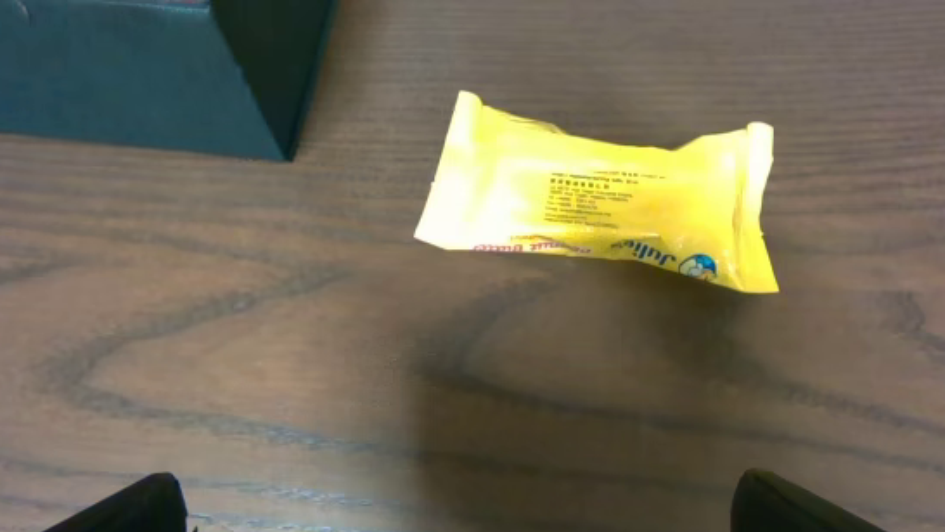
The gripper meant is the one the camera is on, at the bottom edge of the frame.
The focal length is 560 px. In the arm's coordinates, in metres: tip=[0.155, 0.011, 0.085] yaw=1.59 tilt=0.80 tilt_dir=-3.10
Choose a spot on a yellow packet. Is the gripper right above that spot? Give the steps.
Yellow packet: pixel (542, 191)
Going straight down, the gripper lands at: (457, 521)
Offset right in the image ≈ 0.031 m
Offset up in the image ≈ 0.111 m
Image right, in the arm's axes = (cos(yaw), sin(yaw)) = (cos(1.59), sin(1.59)) = (-0.019, 1.000)
Image up, in the arm's axes = (-sin(yaw), cos(yaw)) = (-1.000, -0.019)
Move = offset right × image right + offset up × image up = 0.031 × (-0.019, 1.000) + 0.111 × (-1.000, -0.019) = (-0.112, 0.029) m
Goal = tip + move = (0.155, 0.011) + (-0.112, 0.029) = (0.043, 0.040) m
Length of the move = √((-0.112)² + 0.029²) = 0.116 m
Lined up (within 0.02 m)? 0.116 ≥ 0.02, so no
